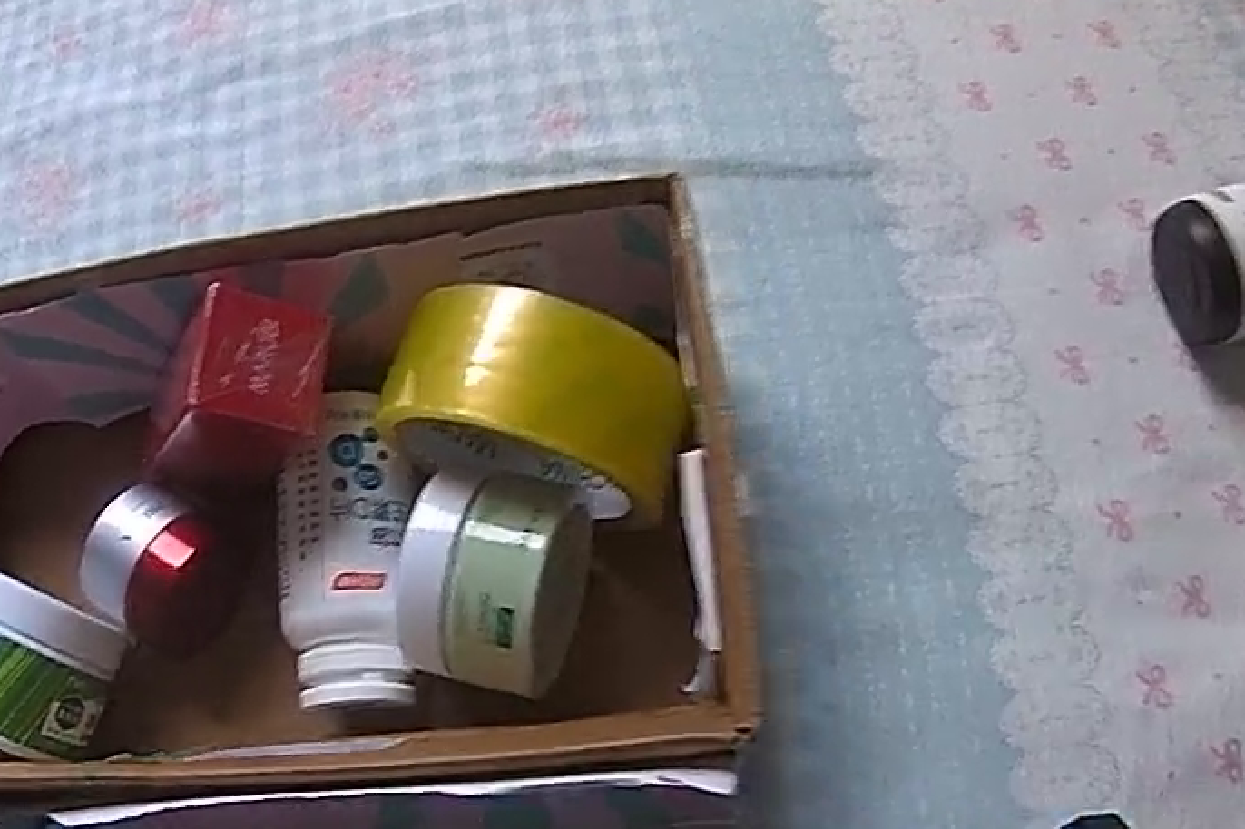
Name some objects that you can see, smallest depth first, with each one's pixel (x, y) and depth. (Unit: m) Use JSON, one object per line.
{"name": "yellow tape roll", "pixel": [481, 378], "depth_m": 0.309}
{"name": "green and white jar", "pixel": [490, 579], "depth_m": 0.315}
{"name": "red box", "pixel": [244, 383], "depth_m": 0.321}
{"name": "white plastic bottle", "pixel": [345, 499], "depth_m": 0.355}

